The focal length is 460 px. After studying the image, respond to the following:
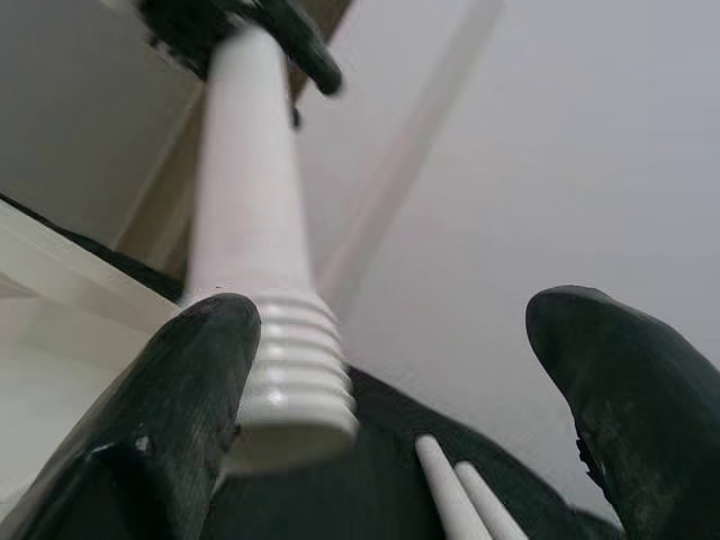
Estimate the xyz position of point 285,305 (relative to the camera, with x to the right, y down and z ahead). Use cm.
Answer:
(-1.9, 1.1, 11.6)

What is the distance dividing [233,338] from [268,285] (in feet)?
0.148

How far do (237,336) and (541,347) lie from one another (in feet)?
0.201

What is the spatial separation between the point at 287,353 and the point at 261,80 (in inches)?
5.97

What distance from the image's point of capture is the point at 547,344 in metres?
0.092

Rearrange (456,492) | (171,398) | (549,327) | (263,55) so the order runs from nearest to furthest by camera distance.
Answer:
(171,398) → (549,327) → (263,55) → (456,492)

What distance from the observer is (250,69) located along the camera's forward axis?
0.700ft

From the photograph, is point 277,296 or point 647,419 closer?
point 647,419

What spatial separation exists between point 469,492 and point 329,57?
383 mm

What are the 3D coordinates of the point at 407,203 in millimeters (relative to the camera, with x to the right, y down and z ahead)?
(68, -86, 646)

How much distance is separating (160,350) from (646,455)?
7.3 centimetres

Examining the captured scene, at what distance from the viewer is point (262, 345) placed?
0.343 ft

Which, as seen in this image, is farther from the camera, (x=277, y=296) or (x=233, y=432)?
(x=277, y=296)

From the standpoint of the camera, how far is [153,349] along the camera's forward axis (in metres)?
0.070

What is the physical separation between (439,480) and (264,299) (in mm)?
376

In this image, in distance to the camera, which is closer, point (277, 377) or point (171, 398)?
point (171, 398)

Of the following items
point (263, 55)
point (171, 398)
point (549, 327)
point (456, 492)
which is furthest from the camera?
point (456, 492)

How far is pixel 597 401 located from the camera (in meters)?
0.075

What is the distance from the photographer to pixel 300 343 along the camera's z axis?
11.0 centimetres

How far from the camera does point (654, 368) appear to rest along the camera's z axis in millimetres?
67

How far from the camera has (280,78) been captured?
22.2cm

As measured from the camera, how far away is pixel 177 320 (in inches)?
3.09

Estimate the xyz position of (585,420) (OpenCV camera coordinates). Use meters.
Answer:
(0.039, 0.027, 0.078)
